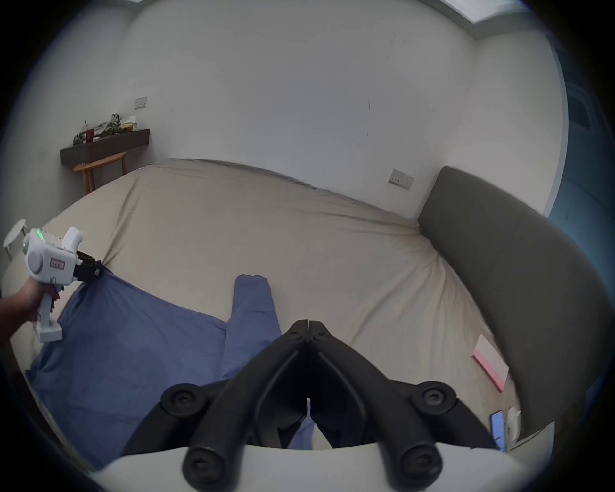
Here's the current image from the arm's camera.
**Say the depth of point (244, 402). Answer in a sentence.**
The distance from the camera to point (244, 402) is 4.3 centimetres.

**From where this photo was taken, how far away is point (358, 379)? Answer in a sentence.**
In camera coordinates, point (358, 379) has a depth of 5.6 centimetres.

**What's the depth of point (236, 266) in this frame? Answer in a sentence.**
The estimated depth of point (236, 266) from the camera is 42.9 centimetres.

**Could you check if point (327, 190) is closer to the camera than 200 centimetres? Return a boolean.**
True

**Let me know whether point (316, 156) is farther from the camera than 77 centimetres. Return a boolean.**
True

